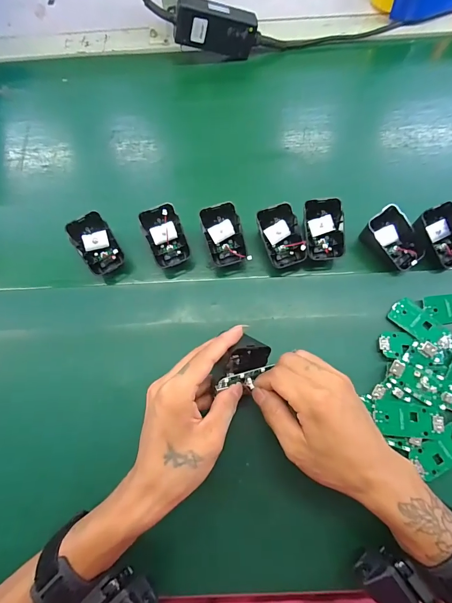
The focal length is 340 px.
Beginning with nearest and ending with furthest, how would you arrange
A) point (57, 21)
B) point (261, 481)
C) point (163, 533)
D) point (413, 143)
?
point (163, 533) → point (261, 481) → point (413, 143) → point (57, 21)

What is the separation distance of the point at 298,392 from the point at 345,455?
0.184 feet

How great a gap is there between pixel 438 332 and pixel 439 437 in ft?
0.34

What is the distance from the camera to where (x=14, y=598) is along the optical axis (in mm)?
245

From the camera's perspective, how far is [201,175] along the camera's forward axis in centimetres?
53.8

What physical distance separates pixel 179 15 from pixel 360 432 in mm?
569

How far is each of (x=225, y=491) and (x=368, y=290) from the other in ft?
0.84

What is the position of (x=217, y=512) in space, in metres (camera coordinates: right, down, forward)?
(-0.008, 0.196, 0.313)

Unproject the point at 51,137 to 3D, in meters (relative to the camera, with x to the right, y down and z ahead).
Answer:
(-0.253, -0.237, 0.489)

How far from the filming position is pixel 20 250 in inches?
17.16

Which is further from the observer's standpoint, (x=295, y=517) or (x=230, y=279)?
(x=230, y=279)

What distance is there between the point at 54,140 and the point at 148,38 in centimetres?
23.5

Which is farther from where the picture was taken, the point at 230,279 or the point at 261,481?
the point at 230,279

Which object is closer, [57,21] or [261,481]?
[261,481]

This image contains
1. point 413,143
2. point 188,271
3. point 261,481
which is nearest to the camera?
point 261,481

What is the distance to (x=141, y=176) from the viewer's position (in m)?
0.51

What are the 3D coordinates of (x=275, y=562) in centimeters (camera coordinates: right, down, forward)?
(4.4, 23.6, 30.5)

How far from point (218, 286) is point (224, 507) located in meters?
0.22

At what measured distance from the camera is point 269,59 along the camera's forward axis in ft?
1.79

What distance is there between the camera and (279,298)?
14.94 inches

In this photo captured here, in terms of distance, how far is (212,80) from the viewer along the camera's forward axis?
1.800ft

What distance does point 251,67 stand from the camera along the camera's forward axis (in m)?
0.55

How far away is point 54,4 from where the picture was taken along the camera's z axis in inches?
23.86
